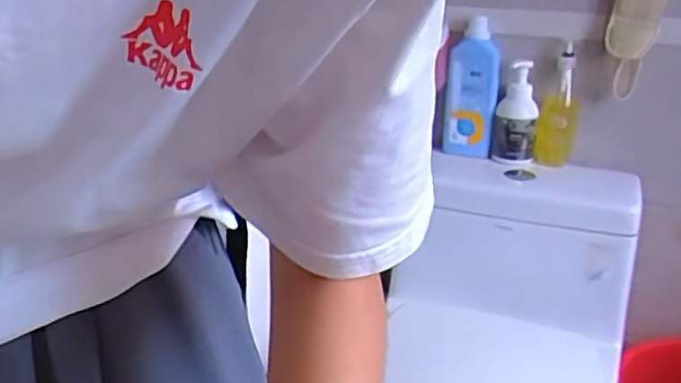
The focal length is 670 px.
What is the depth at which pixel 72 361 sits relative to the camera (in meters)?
0.446

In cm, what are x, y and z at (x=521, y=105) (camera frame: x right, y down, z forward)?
(33.9, -16.1, 126.0)

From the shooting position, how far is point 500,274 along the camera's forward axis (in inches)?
50.94

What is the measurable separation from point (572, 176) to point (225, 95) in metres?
1.106

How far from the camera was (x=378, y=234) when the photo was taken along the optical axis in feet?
1.092

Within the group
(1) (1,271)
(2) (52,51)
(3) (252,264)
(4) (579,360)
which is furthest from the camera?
(4) (579,360)

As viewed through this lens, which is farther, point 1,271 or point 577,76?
point 577,76

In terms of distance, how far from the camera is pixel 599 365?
1080mm

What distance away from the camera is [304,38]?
0.258 meters

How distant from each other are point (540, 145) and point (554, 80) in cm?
12.4

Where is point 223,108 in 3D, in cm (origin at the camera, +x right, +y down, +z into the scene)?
(-5.2, -3.7, 29.6)

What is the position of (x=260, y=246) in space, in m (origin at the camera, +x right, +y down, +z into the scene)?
(-0.063, 0.044, 0.530)

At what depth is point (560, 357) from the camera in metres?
1.131

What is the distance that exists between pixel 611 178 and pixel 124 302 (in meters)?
1.030

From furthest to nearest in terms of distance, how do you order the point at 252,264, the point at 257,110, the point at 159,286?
the point at 252,264, the point at 159,286, the point at 257,110

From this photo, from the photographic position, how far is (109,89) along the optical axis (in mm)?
281

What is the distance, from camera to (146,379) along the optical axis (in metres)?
0.460

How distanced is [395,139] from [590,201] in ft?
3.389

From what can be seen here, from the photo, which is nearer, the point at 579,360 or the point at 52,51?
the point at 52,51

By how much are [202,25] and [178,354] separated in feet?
0.911

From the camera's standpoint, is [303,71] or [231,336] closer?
[303,71]

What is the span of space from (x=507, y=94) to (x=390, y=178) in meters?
1.040

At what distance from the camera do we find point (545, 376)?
113.2cm
